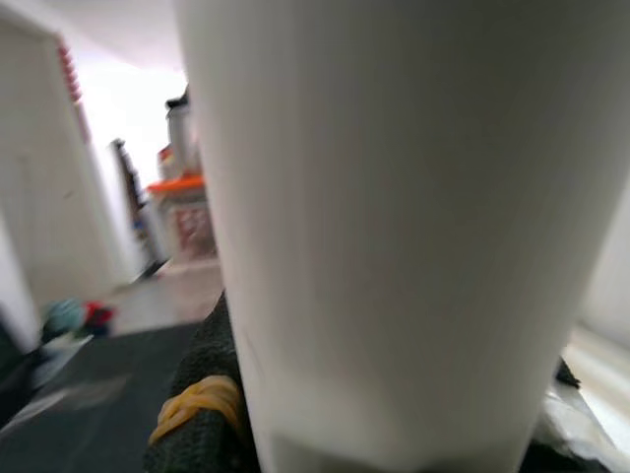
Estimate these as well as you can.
estimated 3D distance, the point at column 281, row 419 to the leg near column 395, row 228 ... 4.1 cm
the leg near column 395, row 228 camera distance ... 4.9 cm
distance camera to the point at column 363, row 430 ... 6.3 cm
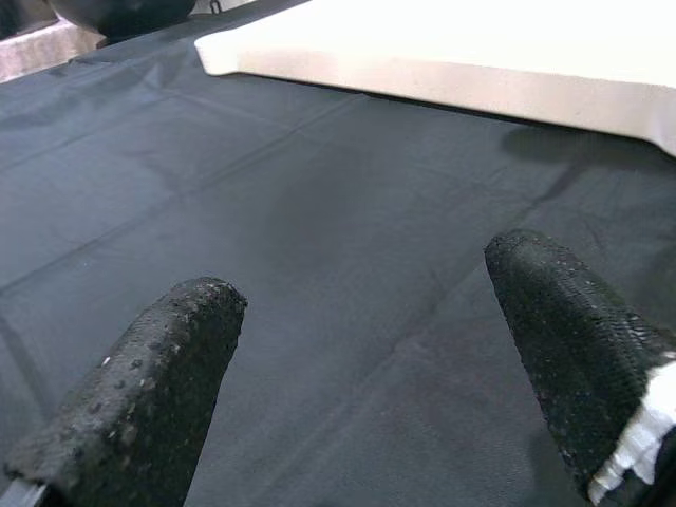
estimated 3D distance, the point at column 418, row 93 to the point at column 287, row 125 ... 11.2 cm
the point at column 223, row 146 camera distance ... 34.0 cm
distance camera to the point at column 79, row 80 ... 55.6 cm
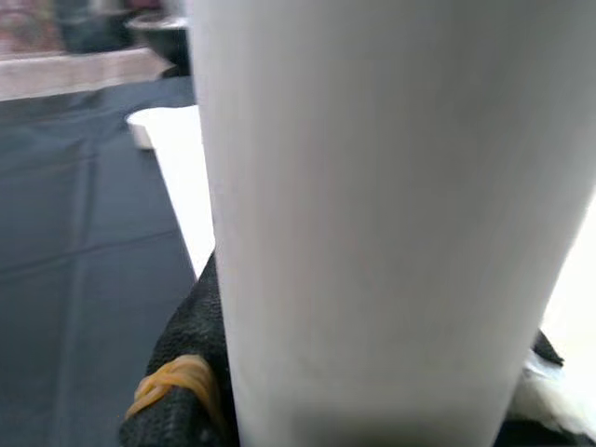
estimated 3D distance, the point at column 145, row 187 to the white leg near column 391, row 213 ... 41.4 cm
the white leg near column 391, row 213 camera distance ... 4.7 cm
distance camera to the point at column 124, row 252 ... 32.6 cm
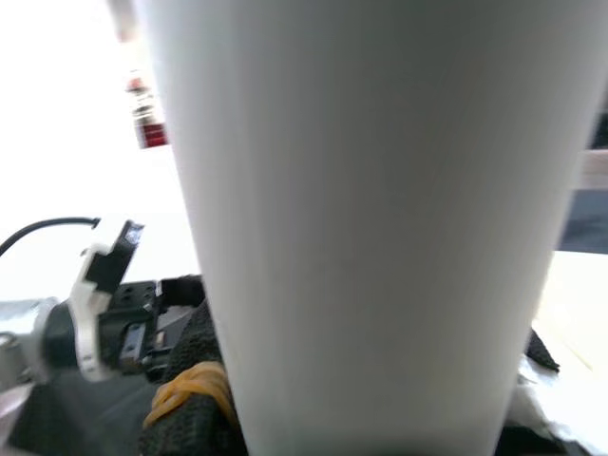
estimated 3D distance, the point at column 122, row 322 to the leg near column 361, row 218 ... 23.2 cm
the leg near column 361, row 218 camera distance ... 4.6 cm
distance camera to the point at column 460, row 400 ... 6.0 cm
